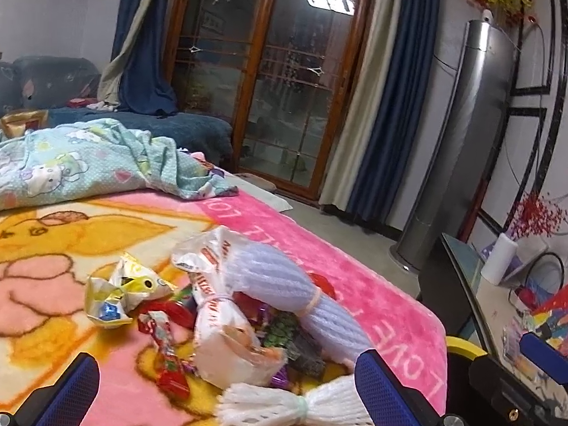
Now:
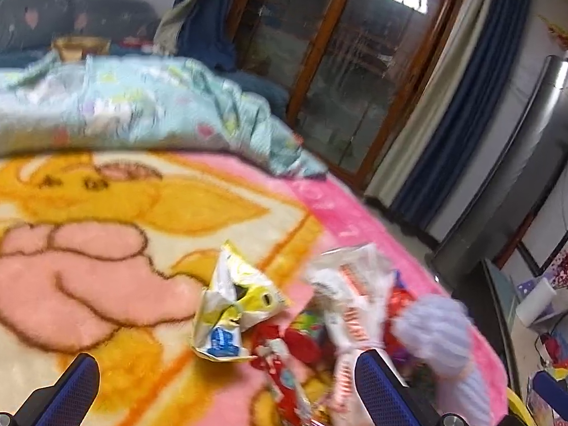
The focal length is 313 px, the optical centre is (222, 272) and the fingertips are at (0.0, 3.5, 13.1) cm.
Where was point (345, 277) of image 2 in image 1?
[205, 256]
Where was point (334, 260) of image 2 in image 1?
[196, 245]
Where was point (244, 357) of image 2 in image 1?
[126, 320]
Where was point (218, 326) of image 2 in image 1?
[105, 301]
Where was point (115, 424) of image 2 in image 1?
[42, 373]
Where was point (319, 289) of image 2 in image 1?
[182, 268]
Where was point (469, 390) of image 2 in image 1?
[323, 320]
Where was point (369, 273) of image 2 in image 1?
[216, 248]
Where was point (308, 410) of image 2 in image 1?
[176, 353]
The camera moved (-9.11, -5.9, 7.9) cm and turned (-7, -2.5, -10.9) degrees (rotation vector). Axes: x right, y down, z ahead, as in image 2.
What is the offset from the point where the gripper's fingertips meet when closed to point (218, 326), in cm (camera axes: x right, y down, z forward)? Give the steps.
In image 1: (105, 301)
Lens distortion: too large to triangulate
Estimated depth ≈ 19.3 cm
Right of the camera = (x - centre x) × depth / focal length = (218 - 222) × 19.3 / 313 = -0.2 cm
Down from the camera = (y - centre y) × depth / focal length = (326 - 272) × 19.3 / 313 = 3.3 cm
Offset = (right, down, depth) - fingertips = (-0.2, 3.3, 19.3) - (0.0, 3.5, 13.1) = (-0.2, -0.2, 6.2) cm
Would closing now pinch that exact spot? no
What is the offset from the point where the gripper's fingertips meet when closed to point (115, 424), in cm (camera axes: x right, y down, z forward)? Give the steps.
In image 1: (42, 373)
Lens distortion: large, but it has little effect on this depth
Without the rotation = (42, 373) rotated by (7, 2.5, 10.9) degrees = (52, 298)
Shift in y = 298 - 424 = -126 px
Pixels from centre = 298 - 272 = 26 px
Depth = (focal length × move down - pixels from centre × move ahead) / shift = (313 × (-5.9) - 26 × 7.9) / (-126) = (-1846.7 - 205.4) / (-126) = -2052.1 / (-126) = 16.3 cm
Right of the camera ≈ -6.3 cm
Down from the camera ≈ 9.1 cm
Offset = (right, down, depth) - fingertips = (-6.3, 9.1, 16.3) - (0.0, 3.5, 13.1) = (-6.3, 5.6, 3.2) cm
Would closing now pinch that exact spot? no
